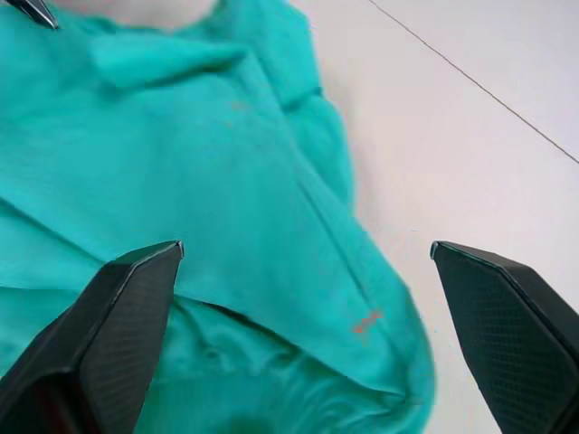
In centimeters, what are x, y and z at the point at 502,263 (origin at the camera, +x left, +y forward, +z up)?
(-4.3, 7.3, -1.0)

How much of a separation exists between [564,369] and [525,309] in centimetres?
1.3

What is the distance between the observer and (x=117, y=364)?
65 millimetres

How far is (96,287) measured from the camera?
7.0 centimetres

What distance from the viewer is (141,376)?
3.00 inches

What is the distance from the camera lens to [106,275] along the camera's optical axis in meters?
0.073

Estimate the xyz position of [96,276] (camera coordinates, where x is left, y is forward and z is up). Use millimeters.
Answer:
(41, 74, -13)

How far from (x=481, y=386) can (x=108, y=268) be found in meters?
0.090

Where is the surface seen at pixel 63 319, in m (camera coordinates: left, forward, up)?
(0.042, 0.064, -0.019)

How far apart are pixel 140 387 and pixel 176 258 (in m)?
0.035

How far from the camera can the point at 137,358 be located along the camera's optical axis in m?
0.074

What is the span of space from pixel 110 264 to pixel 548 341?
0.285 feet

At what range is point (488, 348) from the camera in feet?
0.272

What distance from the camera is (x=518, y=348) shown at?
0.073m

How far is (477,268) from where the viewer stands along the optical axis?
7.5cm

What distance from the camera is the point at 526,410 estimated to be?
69 millimetres

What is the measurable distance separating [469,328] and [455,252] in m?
0.019
